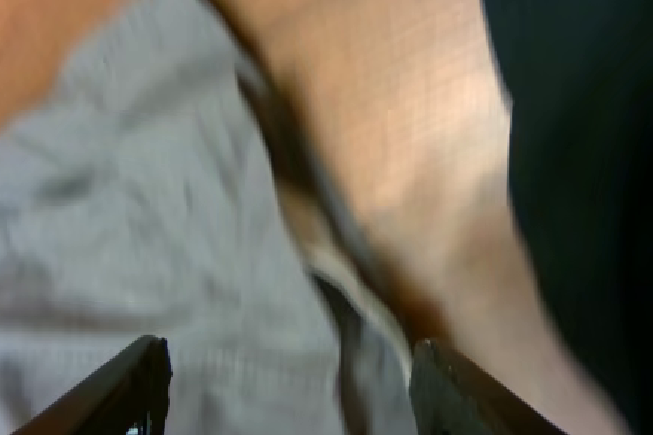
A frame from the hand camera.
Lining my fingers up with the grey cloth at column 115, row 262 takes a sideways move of 0.084 metres left.
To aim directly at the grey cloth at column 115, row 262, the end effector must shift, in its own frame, down.
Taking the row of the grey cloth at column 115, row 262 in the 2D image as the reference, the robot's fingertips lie below it.
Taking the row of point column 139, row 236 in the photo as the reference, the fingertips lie below it.
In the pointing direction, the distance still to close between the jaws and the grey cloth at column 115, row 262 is 0.124 metres.
